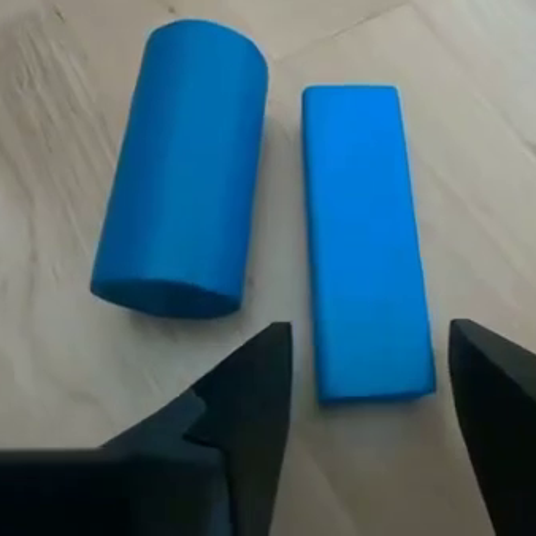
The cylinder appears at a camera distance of 4.0 in.
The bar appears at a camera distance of 4.5 in.
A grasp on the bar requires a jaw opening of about 1.0 in.
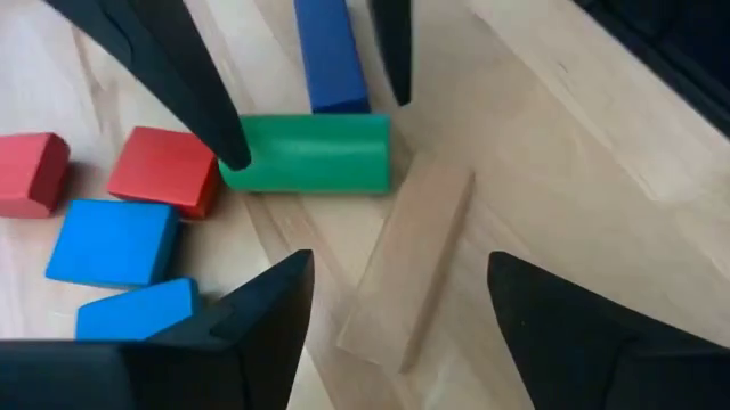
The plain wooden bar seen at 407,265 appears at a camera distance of 5.3 in.
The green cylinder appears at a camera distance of 5.2 in.
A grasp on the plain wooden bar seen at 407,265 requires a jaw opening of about 1.1 in.
